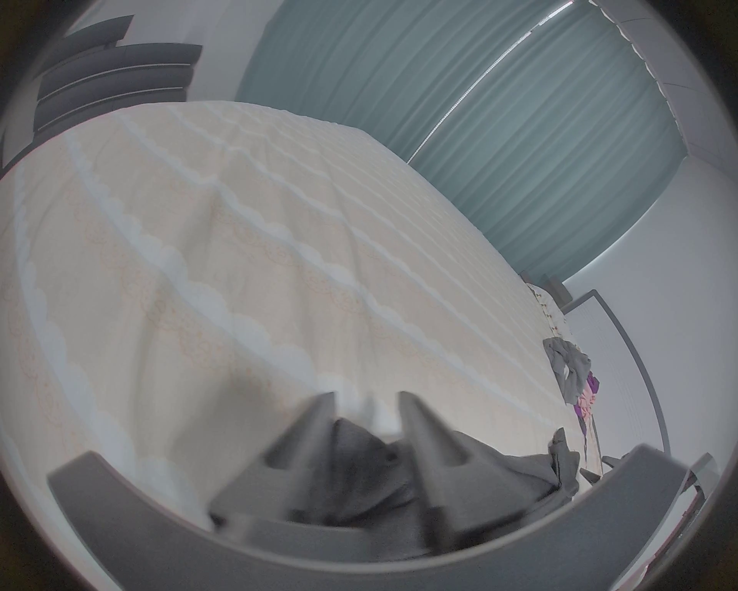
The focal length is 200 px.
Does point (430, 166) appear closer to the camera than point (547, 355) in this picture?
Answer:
no
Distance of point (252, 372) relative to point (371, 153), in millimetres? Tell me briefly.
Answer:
Point (371, 153) and point (252, 372) sit about 710 millimetres from each other.
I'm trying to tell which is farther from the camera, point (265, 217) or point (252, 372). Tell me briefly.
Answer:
Ranking point (265, 217) and point (252, 372) by depth, the farther comes out as point (265, 217).
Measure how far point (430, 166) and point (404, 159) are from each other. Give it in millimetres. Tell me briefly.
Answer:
Point (430, 166) and point (404, 159) sit about 182 millimetres from each other.
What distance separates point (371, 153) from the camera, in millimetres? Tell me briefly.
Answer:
From the lens, point (371, 153) is about 574 millimetres away.
